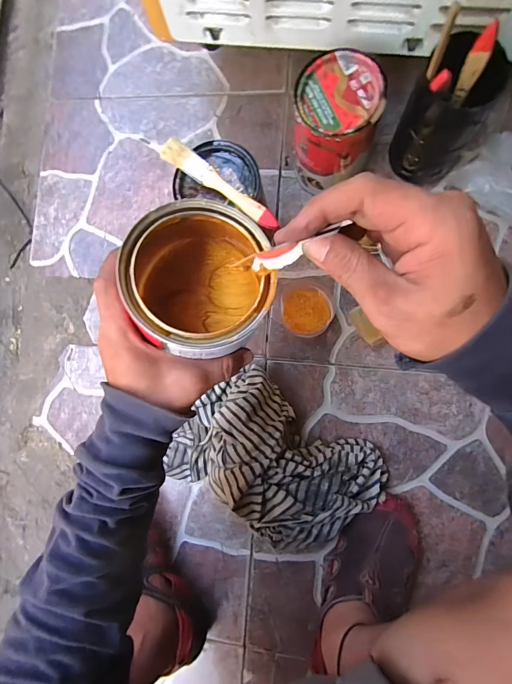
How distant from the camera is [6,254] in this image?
635mm

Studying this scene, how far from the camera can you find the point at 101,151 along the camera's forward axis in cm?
58.0

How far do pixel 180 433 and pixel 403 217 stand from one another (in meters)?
0.43

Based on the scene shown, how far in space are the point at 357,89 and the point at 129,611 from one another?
535 millimetres

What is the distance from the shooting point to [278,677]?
488mm

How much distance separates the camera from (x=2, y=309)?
628 millimetres

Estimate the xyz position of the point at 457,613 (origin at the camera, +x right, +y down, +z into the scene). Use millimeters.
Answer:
(119, 160, 208)

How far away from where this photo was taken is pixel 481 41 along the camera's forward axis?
1.167ft

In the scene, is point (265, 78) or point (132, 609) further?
point (265, 78)

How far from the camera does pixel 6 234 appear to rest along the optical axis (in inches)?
25.22

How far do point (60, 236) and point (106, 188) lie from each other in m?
0.11

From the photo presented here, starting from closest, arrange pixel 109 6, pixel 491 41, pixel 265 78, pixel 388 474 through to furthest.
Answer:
pixel 491 41
pixel 388 474
pixel 265 78
pixel 109 6

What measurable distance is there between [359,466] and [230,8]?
55.4cm

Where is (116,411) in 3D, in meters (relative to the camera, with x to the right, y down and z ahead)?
(-0.100, 0.050, 0.254)

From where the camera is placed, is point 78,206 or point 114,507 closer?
point 114,507

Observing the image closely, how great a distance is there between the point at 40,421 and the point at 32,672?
40.6 cm

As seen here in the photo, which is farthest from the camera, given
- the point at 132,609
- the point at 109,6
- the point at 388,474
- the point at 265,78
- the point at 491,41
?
the point at 109,6

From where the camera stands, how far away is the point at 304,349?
50.9 centimetres

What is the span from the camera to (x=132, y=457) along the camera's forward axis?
24.6 centimetres

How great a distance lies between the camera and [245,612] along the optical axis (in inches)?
19.70

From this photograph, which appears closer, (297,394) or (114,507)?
(114,507)

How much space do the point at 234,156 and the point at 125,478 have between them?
1.153 feet

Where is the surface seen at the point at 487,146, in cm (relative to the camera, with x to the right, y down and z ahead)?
(31.7, -26.7, 48.3)
